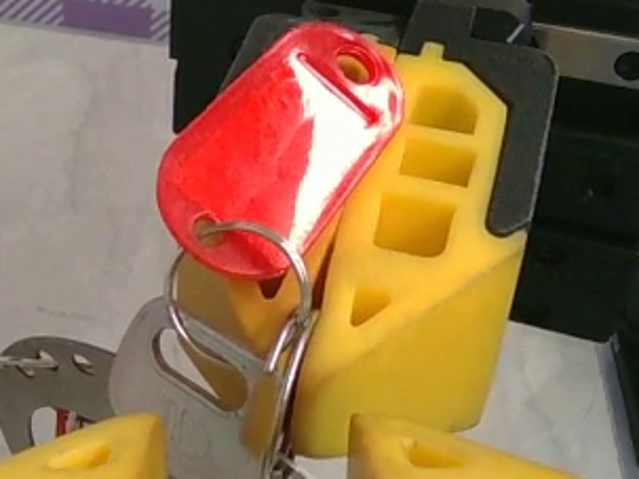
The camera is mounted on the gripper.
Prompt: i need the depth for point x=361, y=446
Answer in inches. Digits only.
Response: 3.4

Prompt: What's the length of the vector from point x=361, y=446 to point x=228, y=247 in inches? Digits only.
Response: 1.2

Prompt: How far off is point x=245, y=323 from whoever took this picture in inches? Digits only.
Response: 4.1

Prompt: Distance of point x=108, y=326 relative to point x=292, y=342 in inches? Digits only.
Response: 15.7

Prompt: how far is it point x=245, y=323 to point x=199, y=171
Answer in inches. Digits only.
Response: 0.8

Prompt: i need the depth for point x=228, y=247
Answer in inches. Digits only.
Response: 4.1

